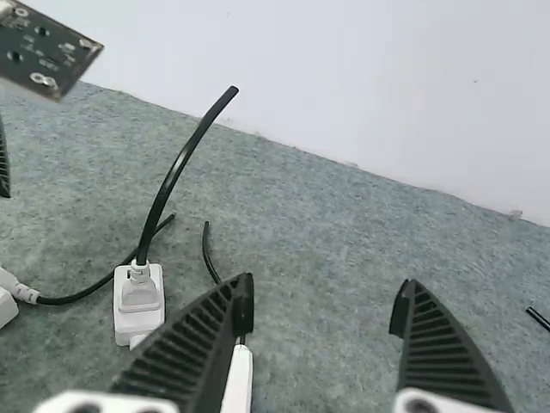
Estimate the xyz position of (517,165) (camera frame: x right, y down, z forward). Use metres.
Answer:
(0.258, -0.046, 0.428)

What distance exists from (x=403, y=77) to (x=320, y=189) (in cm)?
14.7

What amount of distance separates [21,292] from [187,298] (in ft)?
0.333

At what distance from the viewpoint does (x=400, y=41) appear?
39.2 centimetres

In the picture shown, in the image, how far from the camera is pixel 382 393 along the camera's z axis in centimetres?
24.6

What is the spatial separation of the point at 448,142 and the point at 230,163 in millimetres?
244

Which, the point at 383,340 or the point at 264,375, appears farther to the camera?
the point at 383,340

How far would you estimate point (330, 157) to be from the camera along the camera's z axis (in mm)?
485

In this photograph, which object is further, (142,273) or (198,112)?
(198,112)

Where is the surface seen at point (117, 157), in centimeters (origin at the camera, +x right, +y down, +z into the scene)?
(-16.8, -5.1, 39.4)

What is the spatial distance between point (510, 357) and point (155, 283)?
0.262 meters

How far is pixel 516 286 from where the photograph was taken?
1.170 feet

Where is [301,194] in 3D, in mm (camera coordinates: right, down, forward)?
(19, -14, 407)

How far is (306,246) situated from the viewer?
342 mm

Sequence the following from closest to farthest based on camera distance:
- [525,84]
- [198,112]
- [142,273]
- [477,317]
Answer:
[142,273], [477,317], [525,84], [198,112]

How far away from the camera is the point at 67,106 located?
0.456 metres

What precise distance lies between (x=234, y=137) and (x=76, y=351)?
1.010ft

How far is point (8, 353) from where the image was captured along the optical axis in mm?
219

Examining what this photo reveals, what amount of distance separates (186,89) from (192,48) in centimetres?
5.2

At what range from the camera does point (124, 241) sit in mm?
304

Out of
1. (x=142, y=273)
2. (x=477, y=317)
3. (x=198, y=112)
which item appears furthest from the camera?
(x=198, y=112)

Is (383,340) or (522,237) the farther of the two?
(522,237)

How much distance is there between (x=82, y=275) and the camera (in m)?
0.271
